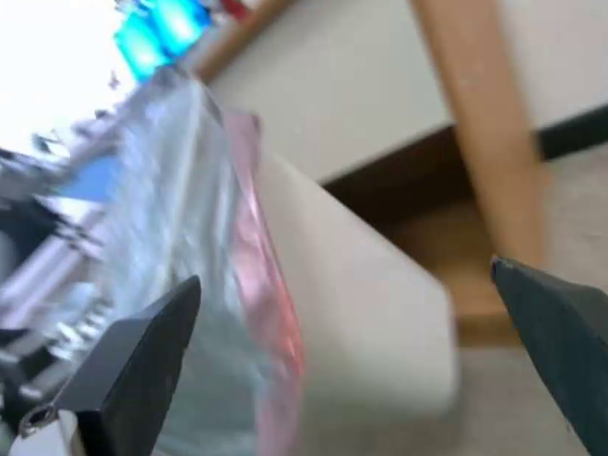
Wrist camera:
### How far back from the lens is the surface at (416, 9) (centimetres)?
Depth: 32cm.

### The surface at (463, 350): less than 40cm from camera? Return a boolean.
False

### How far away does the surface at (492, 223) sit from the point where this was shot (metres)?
The depth is 0.40m.

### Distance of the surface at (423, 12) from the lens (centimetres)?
It's 32cm away.

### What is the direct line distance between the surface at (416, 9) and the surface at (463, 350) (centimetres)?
They're about 39cm apart.

